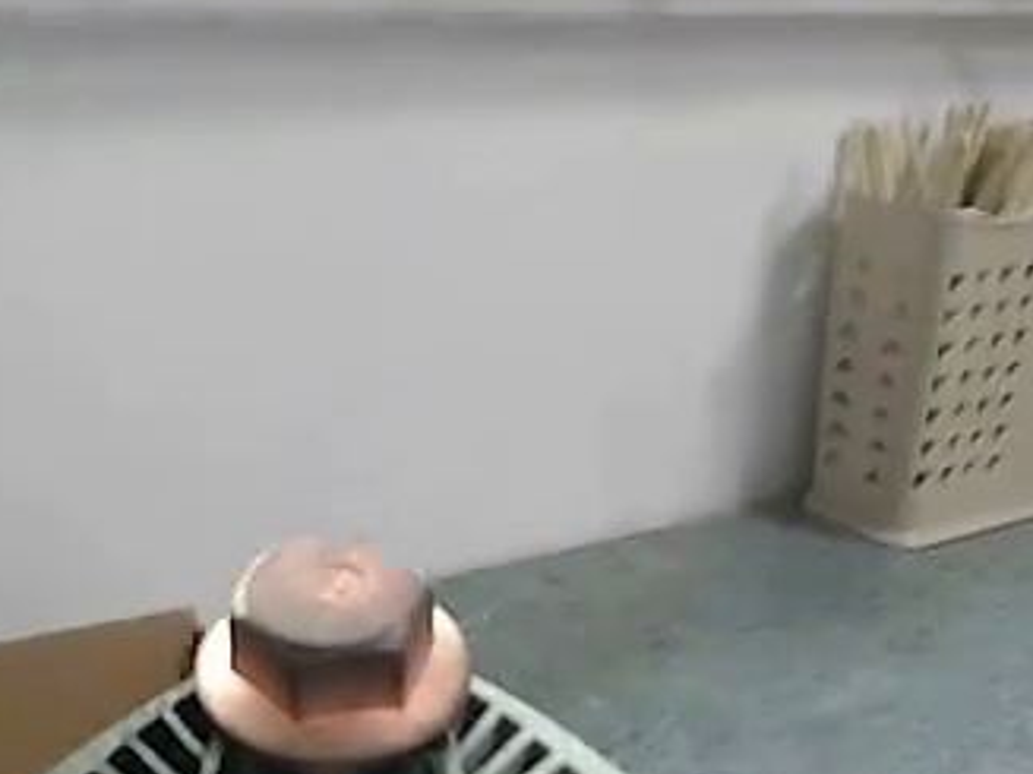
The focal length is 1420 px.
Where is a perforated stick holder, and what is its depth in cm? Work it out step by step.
Position in the image: (968, 323)
Endpoints: (958, 534), (991, 217)
Size in the image = sqrt((991 - 958)^2 + (534 - 217)^2) = 319 px
Physical size ≈ 15.7 cm
Distance from the camera = focal length * physical size / size in the image = 1420 * 15.7 / 319 = 69.9 cm
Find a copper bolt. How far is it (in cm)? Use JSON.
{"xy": [330, 671], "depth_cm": 11.1}
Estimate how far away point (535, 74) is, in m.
0.582
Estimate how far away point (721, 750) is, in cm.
50.5
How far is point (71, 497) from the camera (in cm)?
53.8
